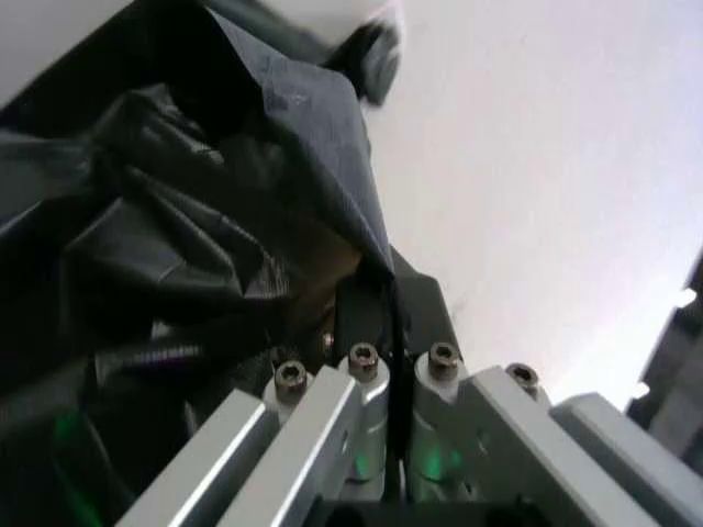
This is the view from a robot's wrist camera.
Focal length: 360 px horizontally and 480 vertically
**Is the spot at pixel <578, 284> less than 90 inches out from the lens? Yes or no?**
yes

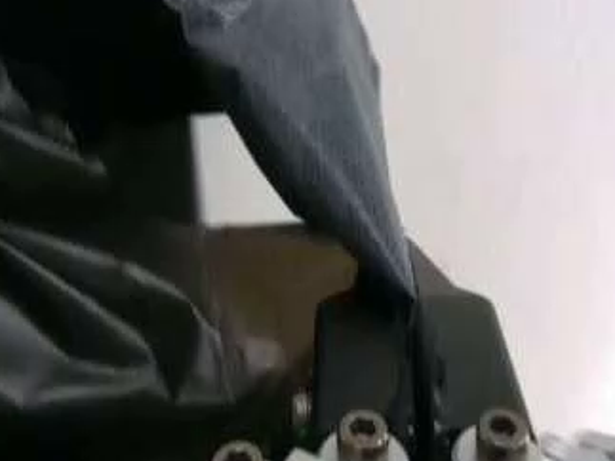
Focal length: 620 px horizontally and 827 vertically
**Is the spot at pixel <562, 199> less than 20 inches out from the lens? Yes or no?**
no

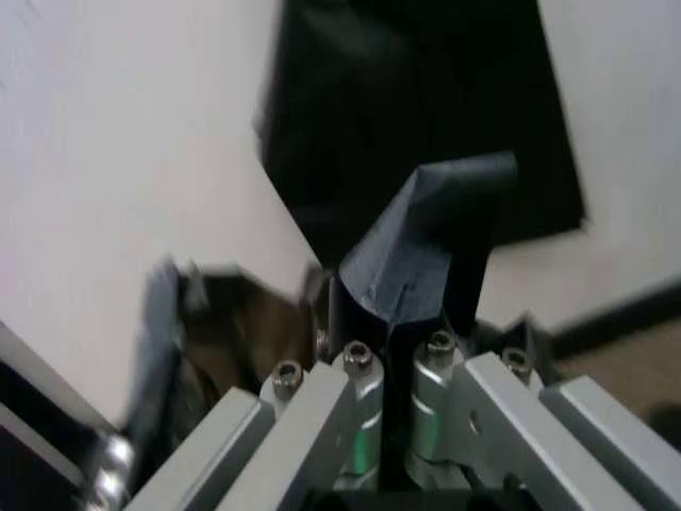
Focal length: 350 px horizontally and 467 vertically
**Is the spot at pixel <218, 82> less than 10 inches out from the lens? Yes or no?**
no

